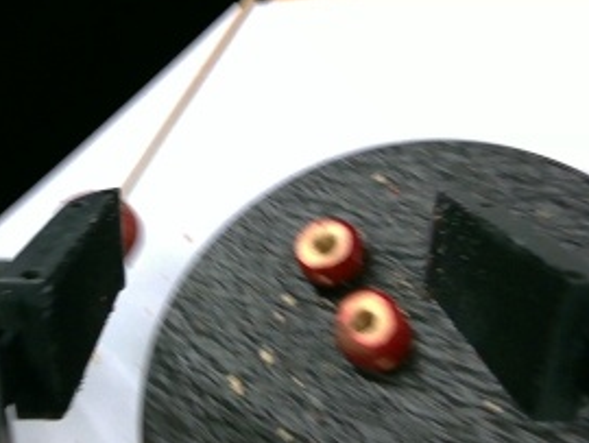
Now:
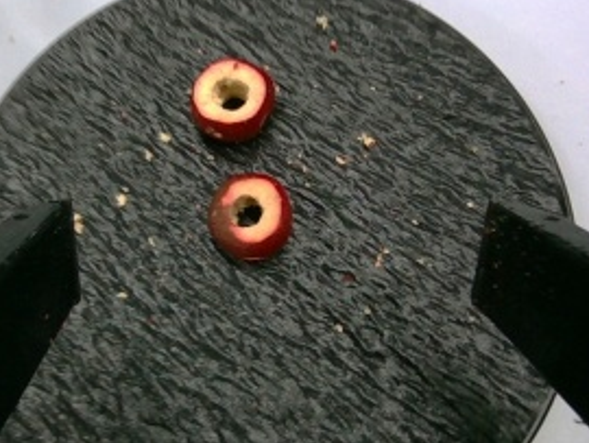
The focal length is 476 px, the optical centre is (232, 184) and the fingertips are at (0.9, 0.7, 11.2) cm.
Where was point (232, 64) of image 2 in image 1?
[317, 223]
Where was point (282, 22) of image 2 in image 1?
[350, 190]
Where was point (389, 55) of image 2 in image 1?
[442, 180]
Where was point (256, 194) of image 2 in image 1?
[367, 305]
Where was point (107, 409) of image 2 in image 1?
out of view
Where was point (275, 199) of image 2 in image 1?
[385, 305]
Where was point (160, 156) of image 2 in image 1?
[289, 315]
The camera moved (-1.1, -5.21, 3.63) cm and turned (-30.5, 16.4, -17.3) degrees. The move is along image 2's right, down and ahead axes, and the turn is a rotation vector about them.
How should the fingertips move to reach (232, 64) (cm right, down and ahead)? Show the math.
Match in image 1: (317, 223)
Lens distortion: small
Without the rotation = (317, 223) rotated by (30.5, -16.4, 17.3) degrees = (205, -38)
Shift in y = -38 − 64 = -102 px
Pixels from centre = -38 − 184 = -222 px
Depth = (focal length × move down − pixels from centre × move ahead) ÷ shift = (476 × (-5.21) − (-222) × 3.63) ÷ (-102) = (-2479.96 − (-805.86)) ÷ (-102) = -1674.1 ÷ (-102) = 16.4 cm
Right of the camera = (x − centre x) × depth ÷ focal length = (232 − 232) × 16.4 ÷ 476 = 0.0 cm
Down from the camera = (y − centre y) × depth ÷ focal length = (64 − 184) × 16.4 ÷ 476 = -4.1 cm
From the fingertips = (right, down, depth) − fingertips = (0.0, -4.1, 16.4) − (0.9, 0.7, 11.2) = (-0.9, -4.8, 5.2) cm
Between the fingers? no
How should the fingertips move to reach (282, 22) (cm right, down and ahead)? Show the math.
Match in image 1: (350, 190)
Lens distortion: small
Without the rotation = (350, 190) rotated by (30.5, -16.4, 17.3) degrees = (250, -62)
Shift in y = -62 − 22 = -84 px
Pixels from centre = -62 − 184 = -246 px
Depth = (focal length × move down − pixels from centre × move ahead) ÷ shift = (476 × (-5.21) − (-246) × 3.63) ÷ (-84) = (-2479.96 − (-892.98)) ÷ (-84) = -1586.98 ÷ (-84) = 18.9 cm
Right of the camera = (x − centre x) × depth ÷ focal length = (282 − 232) × 18.9 ÷ 476 = 2.0 cm
Down from the camera = (y − centre y) × depth ÷ focal length = (22 − 184) × 18.9 ÷ 476 = -6.4 cm
From the fingertips = (right, down, depth) − fingertips = (2.0, -6.4, 18.9) − (0.9, 0.7, 11.2) = (1.1, -7.1, 7.7) cm
Between the fingers? no
